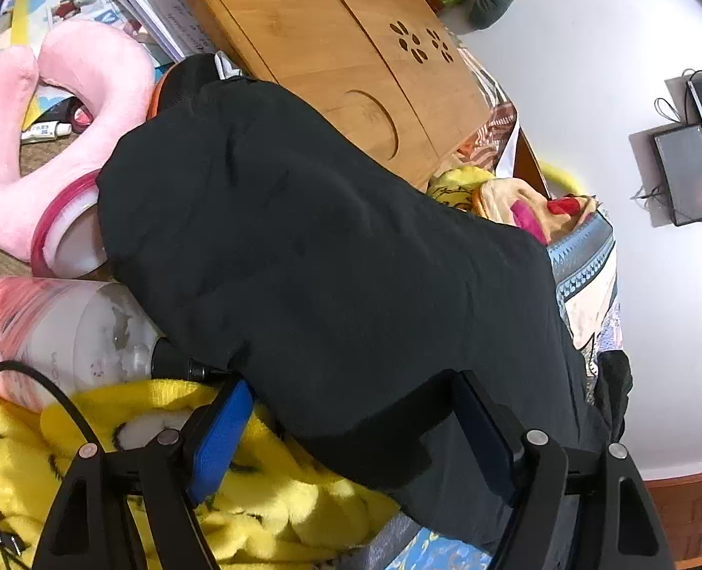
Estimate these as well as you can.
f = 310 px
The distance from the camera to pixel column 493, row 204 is 31.0 centimetres.
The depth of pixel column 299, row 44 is 18.6 centimetres.
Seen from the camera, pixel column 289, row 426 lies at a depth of 10.0 centimetres.
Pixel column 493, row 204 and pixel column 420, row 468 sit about 29.3 centimetres from each other.
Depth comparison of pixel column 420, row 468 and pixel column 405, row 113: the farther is pixel column 405, row 113.
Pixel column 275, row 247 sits 11.4 centimetres from the camera.
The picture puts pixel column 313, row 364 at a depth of 10.6 centimetres.
